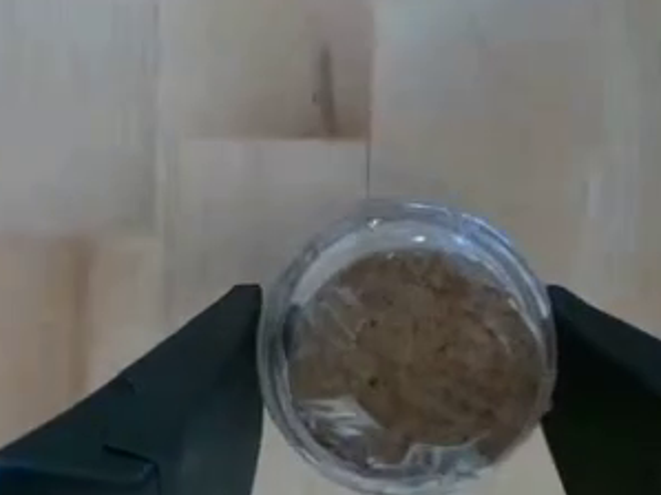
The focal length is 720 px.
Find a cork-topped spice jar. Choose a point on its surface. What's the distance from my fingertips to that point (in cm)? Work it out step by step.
Where the fingertips would meet: at (402, 314), depth ~ 10.9 cm
Cork-topped spice jar: at (405, 341), depth ~ 8.6 cm
Ahead = object depth - fingertip depth = 8.6 - 10.9 = -2.3 cm
Right of the fingertips ~ -0.2 cm
Down from the fingertips ~ -0.1 cm
Straight-line distance = sqrt(ahead**2 + right**2 + down**2) = sqrt((-2.3)**2 + (-0.2)**2 + (-0.1)**2) = 2.3 cm
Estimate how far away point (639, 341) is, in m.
0.084
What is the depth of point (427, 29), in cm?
14.4
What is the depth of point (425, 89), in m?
0.144
